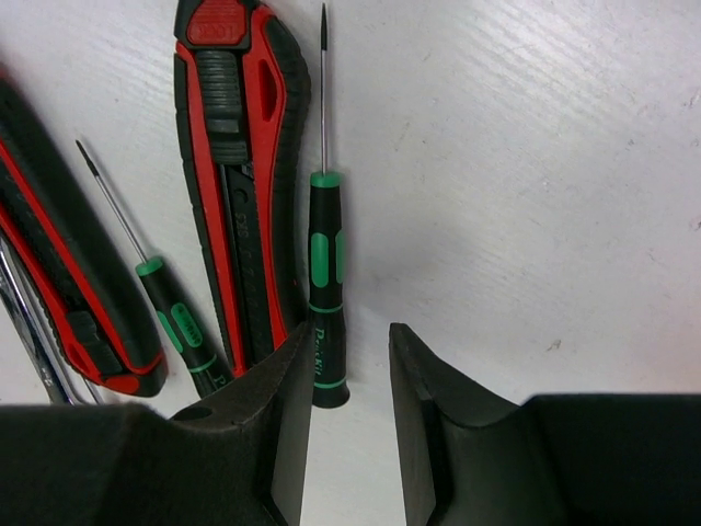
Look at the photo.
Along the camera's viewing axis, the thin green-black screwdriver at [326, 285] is 0.16 m out.
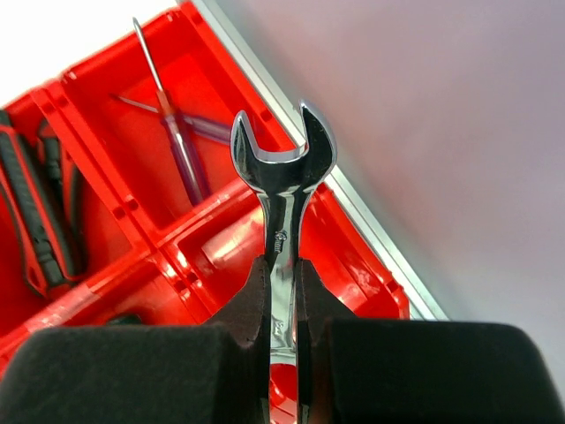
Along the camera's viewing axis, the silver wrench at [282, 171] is 0.11 m out.
